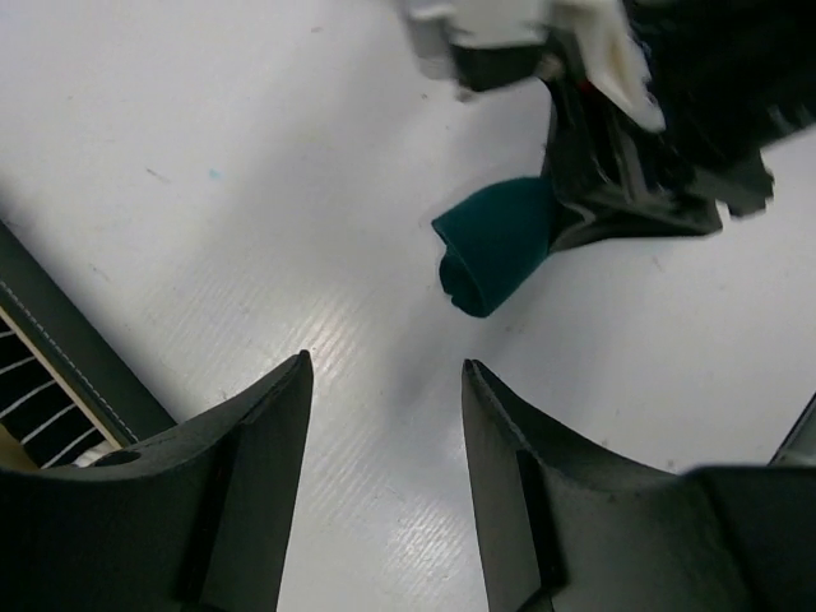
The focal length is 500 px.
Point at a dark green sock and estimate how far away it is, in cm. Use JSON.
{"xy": [494, 235], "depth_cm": 23.5}
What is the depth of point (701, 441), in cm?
28.0
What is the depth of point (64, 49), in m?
0.290
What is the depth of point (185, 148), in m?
0.287
